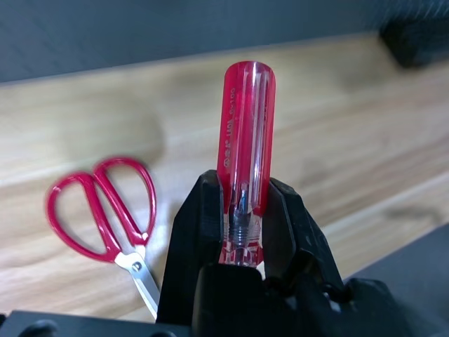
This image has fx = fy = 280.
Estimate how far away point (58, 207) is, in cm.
25.5
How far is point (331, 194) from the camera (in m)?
0.31
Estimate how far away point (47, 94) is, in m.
0.29
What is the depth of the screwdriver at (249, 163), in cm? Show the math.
Real span: about 2.4 cm
Edge pixels: (217, 161), (270, 165)
Span in the image = sqrt((270 - 217)^2 + (165 - 161)^2) = 53 px
Distance = focal length * real span / span in the image = 280 * 2.4 / 53 = 12.7 cm
